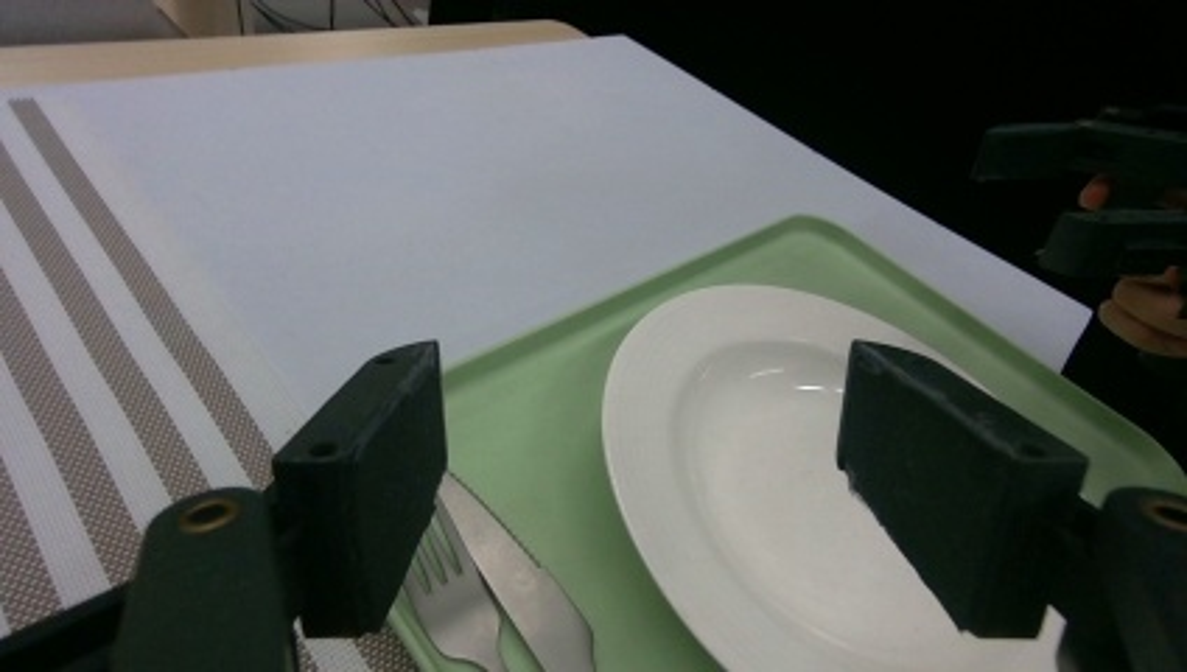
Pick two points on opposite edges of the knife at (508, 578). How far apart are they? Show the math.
True size ~ 1.6 cm
Edges: (493, 589), (533, 563)
Size in pixels = sqrt((533 - 493)**2 + (589 - 563)**2) = 48 px
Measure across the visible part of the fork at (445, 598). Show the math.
True size ~ 2.2 cm
Edges: (419, 612), (481, 580)
Size in pixels = sqrt((481 - 419)**2 + (612 - 580)**2) = 70 px
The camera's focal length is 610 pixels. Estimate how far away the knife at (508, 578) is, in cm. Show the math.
Distance from the camera = focal length * true size / size in pixels = 610 * 1.6 / 48 = 20.3 cm
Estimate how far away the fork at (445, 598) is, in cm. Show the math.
Distance from the camera = focal length * true size / size in pixels = 610 * 2.2 / 70 = 19.2 cm
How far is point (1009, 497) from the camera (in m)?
0.067
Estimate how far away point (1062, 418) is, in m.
0.356
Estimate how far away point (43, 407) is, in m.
0.213
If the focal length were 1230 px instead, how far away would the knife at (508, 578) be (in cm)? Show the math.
Distance from the camera = focal length * true size / size in pixels = 1230 * 1.6 / 48 = 41.0 cm
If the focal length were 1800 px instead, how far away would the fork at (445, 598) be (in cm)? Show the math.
Distance from the camera = focal length * true size / size in pixels = 1800 * 2.2 / 70 = 56.6 cm
